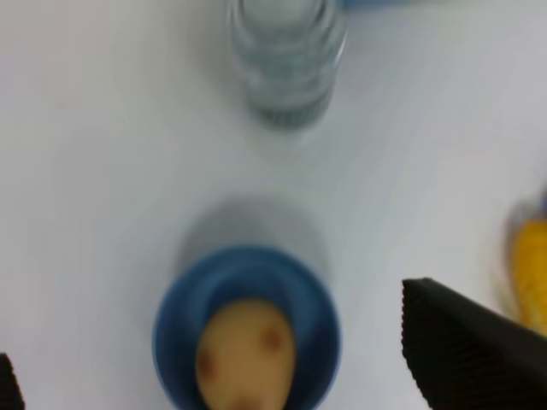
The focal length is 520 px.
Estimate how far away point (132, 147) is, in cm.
40.9
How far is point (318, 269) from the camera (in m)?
0.38
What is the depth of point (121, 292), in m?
0.40
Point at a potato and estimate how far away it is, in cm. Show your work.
Pixel: (246, 354)
Opposite edges: (196, 354), (295, 354)
Size in the image = 295 - 196 = 99 px
Physical size: about 6.3 cm
Depth = focal length * physical size / size in the image = 520 * 6.3 / 99 = 33.1 cm
